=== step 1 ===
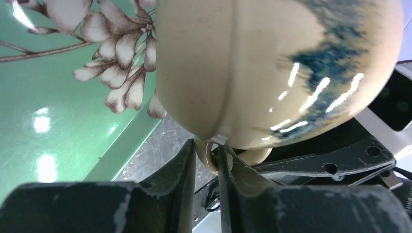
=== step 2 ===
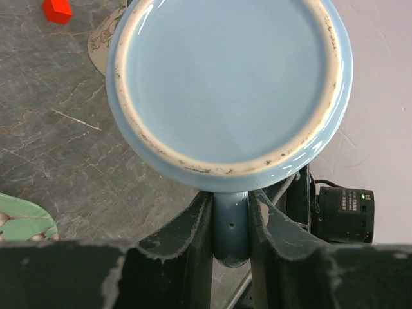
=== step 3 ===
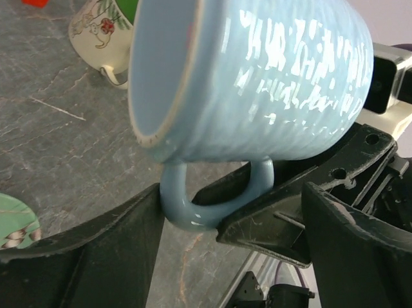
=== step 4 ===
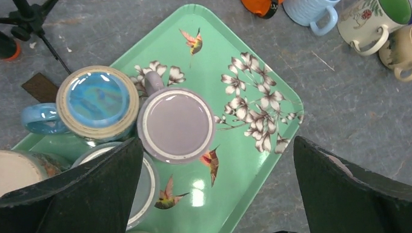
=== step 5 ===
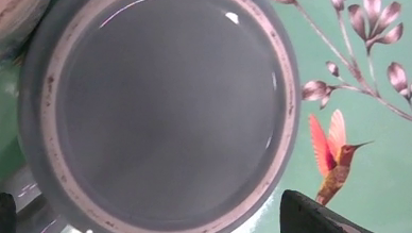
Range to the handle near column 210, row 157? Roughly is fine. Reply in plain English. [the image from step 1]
From the lens, the handle near column 210, row 157 is about 5 in away.

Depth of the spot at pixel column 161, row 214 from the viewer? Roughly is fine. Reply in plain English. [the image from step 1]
Along the camera's viewing axis, the spot at pixel column 161, row 214 is 2 in out.

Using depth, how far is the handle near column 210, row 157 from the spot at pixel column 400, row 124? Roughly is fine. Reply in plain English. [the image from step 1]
distance from the handle near column 210, row 157 to the spot at pixel column 400, row 124 is roughly 6 in

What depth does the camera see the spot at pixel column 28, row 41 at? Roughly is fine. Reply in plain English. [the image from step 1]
From the look of it, the spot at pixel column 28, row 41 is 4 in from the camera.

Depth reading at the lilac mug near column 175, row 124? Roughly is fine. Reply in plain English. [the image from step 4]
From the look of it, the lilac mug near column 175, row 124 is 13 in from the camera.

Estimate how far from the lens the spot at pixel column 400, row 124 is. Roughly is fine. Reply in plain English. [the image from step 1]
The spot at pixel column 400, row 124 sits 7 in from the camera.

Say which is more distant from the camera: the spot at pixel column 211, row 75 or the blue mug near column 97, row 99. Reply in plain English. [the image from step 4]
Measured from the camera, the farther of the spot at pixel column 211, row 75 and the blue mug near column 97, row 99 is the spot at pixel column 211, row 75.

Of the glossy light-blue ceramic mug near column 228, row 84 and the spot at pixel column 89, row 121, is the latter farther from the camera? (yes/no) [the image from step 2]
yes

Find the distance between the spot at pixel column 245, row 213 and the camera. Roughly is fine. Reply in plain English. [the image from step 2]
In camera coordinates, the spot at pixel column 245, row 213 has a depth of 5 in.

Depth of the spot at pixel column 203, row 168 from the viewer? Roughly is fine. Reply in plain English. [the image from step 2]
The range from the camera to the spot at pixel column 203, row 168 is 4 in.

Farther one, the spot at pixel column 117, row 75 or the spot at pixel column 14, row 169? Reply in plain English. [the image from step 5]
Measured from the camera, the farther of the spot at pixel column 117, row 75 and the spot at pixel column 14, row 169 is the spot at pixel column 14, row 169.

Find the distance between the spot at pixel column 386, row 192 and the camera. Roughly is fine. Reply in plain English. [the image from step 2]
The picture puts the spot at pixel column 386, row 192 at a depth of 23 in.

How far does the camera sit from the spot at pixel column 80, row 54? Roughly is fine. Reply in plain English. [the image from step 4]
The spot at pixel column 80, row 54 appears at a camera distance of 16 in.

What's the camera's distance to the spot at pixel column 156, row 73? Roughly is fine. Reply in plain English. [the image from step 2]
Measured from the camera, the spot at pixel column 156, row 73 is 4 in away.

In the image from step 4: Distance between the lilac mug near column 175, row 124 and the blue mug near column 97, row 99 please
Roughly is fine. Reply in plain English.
The distance of the lilac mug near column 175, row 124 from the blue mug near column 97, row 99 is about 4 in.

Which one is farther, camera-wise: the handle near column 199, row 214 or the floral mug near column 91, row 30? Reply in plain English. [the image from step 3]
Between the handle near column 199, row 214 and the floral mug near column 91, row 30, the one lying at greater depth is the floral mug.

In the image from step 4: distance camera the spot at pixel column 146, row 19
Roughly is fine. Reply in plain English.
The depth at the spot at pixel column 146, row 19 is 18 in.

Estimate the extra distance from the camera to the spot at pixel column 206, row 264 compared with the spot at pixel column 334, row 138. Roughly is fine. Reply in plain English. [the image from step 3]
The depth gap between the spot at pixel column 334, row 138 and the farther spot at pixel column 206, row 264 is 15 in.

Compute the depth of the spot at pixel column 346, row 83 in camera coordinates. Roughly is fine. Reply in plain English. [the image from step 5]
Measured from the camera, the spot at pixel column 346, row 83 is 11 in away.

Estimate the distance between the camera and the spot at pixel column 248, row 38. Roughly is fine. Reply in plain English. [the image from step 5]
The spot at pixel column 248, row 38 has a depth from the camera of 6 in.

